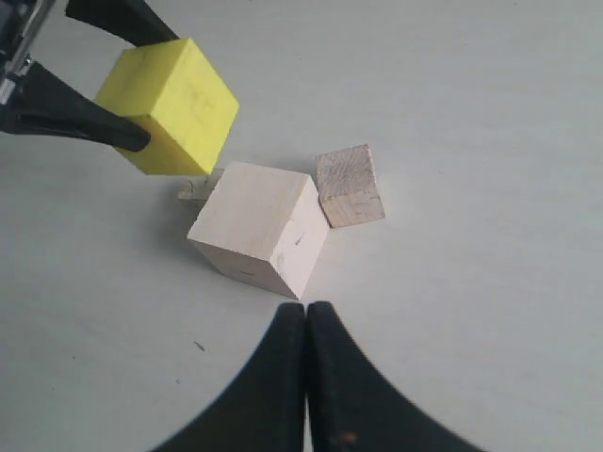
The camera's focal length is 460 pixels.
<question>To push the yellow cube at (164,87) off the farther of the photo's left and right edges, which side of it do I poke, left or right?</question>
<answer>Left.</answer>
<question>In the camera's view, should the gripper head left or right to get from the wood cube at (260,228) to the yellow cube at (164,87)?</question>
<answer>Left.</answer>
